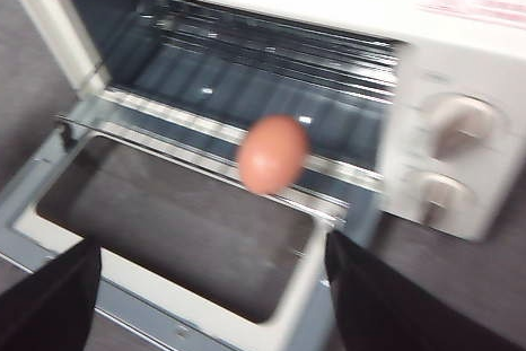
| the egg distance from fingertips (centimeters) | 24.6 |
